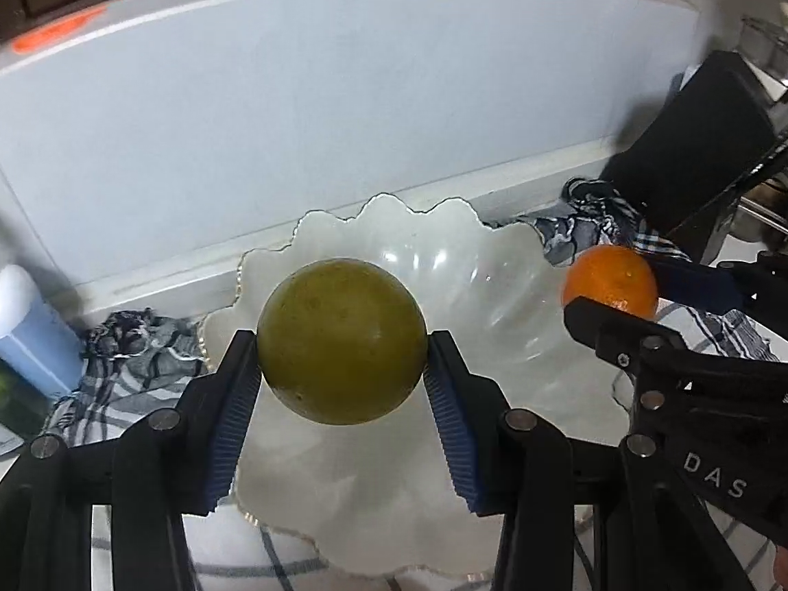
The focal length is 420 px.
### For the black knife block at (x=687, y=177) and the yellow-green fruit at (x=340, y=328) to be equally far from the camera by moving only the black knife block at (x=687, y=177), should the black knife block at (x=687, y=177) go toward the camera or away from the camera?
toward the camera

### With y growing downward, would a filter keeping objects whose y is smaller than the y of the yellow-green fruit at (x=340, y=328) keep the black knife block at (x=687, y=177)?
yes

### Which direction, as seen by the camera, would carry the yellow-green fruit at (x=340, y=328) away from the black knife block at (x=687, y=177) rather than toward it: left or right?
left

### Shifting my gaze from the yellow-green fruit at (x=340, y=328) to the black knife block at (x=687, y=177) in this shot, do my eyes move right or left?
right

